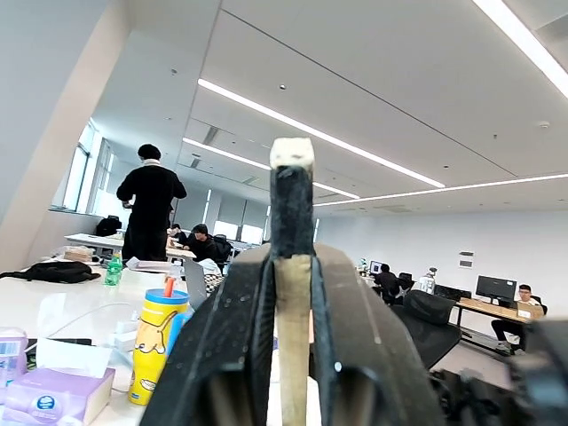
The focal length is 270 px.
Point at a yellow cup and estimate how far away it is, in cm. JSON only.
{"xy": [161, 308], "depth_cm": 50.7}
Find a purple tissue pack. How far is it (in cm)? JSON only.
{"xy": [44, 397], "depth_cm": 40.0}
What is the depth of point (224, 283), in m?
0.07
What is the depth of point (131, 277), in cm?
138.2
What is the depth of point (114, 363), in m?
0.62
